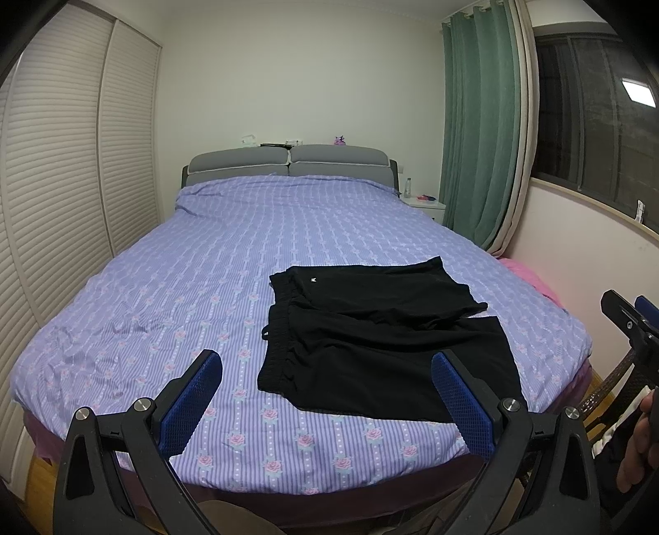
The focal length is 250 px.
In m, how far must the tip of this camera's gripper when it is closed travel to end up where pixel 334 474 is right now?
0.28

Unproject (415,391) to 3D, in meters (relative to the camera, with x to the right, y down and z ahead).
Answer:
(0.148, 0.184, 0.380)

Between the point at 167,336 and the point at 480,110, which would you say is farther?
the point at 480,110

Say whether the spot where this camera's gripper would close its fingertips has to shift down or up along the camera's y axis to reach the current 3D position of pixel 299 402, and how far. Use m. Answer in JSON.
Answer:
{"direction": "down", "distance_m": 0.153}

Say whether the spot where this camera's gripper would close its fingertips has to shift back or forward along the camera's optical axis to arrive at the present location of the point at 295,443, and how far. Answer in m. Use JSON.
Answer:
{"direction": "forward", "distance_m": 0.183}

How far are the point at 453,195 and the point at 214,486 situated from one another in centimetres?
249.5

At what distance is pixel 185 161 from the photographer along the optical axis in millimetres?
1992

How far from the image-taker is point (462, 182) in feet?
6.14

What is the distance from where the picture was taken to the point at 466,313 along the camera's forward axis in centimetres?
54.3

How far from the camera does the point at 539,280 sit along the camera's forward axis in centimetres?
124.8

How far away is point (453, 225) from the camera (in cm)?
210.7

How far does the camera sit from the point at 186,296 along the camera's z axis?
1.896 ft

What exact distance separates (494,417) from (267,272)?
0.67m

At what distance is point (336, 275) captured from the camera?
0.65 m

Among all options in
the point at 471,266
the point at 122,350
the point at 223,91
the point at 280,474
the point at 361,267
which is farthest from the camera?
the point at 223,91

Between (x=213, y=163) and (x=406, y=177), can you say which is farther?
(x=406, y=177)

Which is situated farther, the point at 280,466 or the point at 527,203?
the point at 527,203

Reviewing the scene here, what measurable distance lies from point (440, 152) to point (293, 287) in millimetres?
2438

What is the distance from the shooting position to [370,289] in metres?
0.61

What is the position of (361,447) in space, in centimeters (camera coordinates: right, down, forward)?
(5.0, 24.3, 31.2)

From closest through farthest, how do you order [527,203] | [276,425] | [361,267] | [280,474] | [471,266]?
[280,474], [276,425], [361,267], [471,266], [527,203]

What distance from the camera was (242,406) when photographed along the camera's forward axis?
1.163ft

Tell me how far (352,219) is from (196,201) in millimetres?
1020

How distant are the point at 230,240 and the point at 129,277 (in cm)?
41.0

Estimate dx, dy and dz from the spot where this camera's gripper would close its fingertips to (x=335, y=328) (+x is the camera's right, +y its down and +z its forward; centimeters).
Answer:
(1.6, 5.3, 34.3)

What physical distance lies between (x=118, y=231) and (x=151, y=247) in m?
1.18

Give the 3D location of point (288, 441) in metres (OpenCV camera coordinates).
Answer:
(-0.056, 0.234, 0.315)
